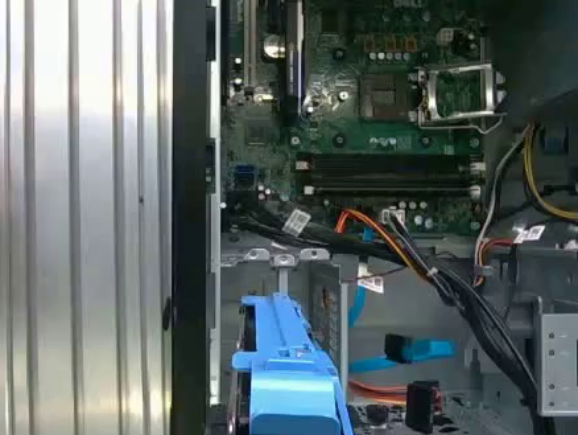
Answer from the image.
**Depth of the spot at 165,180 from the viewer (m)?**
0.472 meters

**how far away is the spot at 116,76 from the camera in this shot
Give it in m.**
0.469 meters

**Is the spot at 238,214 more than 1 meter from where the picture was taken? Write 1 for yes and 0 for no.**
0

